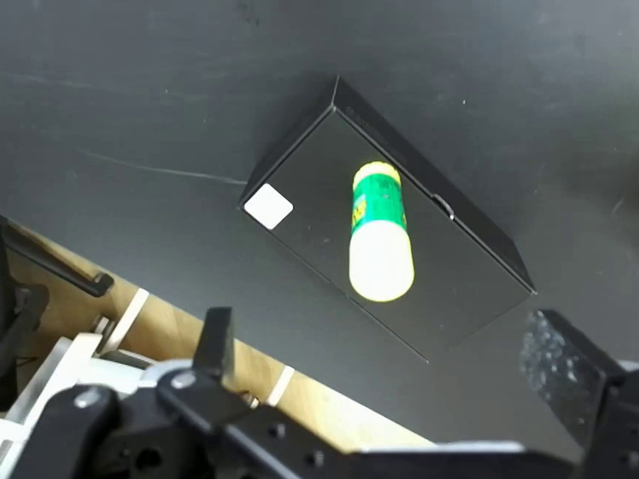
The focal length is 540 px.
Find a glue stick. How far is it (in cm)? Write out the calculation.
Position in the image: (379, 229)
Endpoints: (350, 232), (407, 232)
Apparent size = 407 - 350 = 57 px
Actual size ≈ 2.9 cm
Depth = focal length * actual size / apparent size = 540 * 2.9 / 57 = 27.5 cm
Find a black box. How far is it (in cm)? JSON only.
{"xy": [459, 282], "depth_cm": 38.6}
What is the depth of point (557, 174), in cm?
41.2
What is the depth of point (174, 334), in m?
1.564
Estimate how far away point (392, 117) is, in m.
0.406
